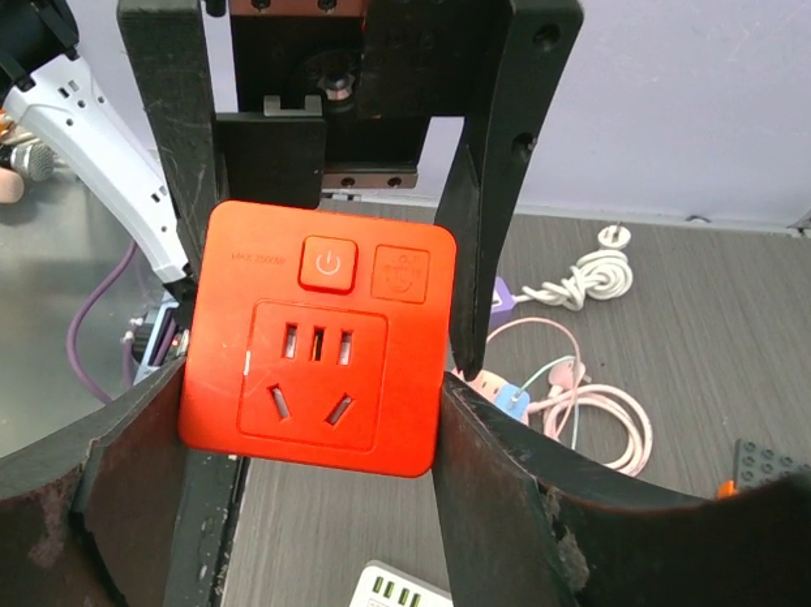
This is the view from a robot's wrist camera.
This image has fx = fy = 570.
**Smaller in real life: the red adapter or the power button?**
The power button

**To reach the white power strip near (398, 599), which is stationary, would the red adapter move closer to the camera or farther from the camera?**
Farther

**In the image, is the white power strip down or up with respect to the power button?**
Down

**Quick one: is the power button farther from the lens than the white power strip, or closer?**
Closer

